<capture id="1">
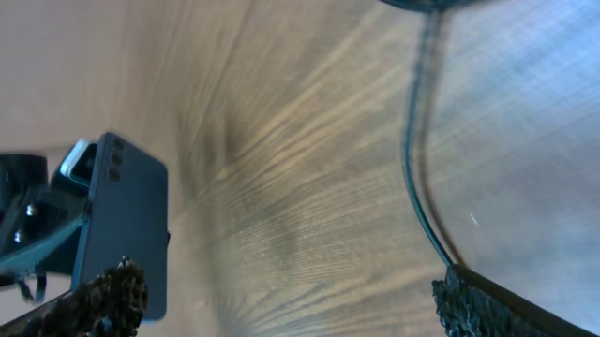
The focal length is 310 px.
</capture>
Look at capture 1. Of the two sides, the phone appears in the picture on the left.
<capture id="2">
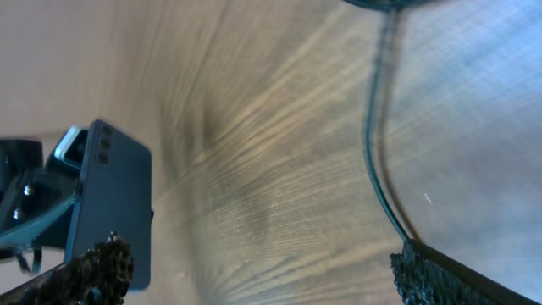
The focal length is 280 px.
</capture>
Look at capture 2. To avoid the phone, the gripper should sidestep right.
